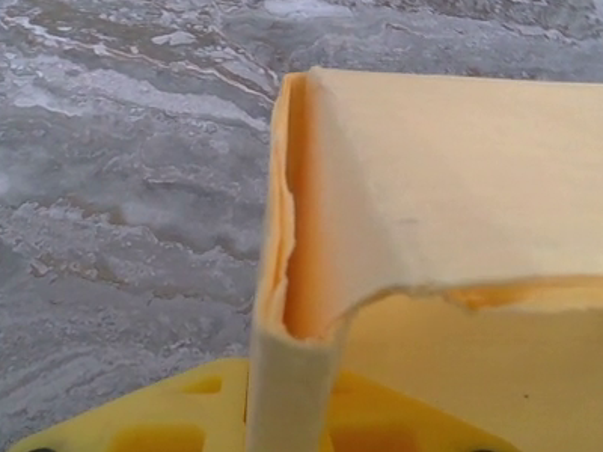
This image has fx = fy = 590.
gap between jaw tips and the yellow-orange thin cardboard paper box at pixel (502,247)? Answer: Measured from the fingertips, the yellow-orange thin cardboard paper box at pixel (502,247) is 5.8 centimeters away.
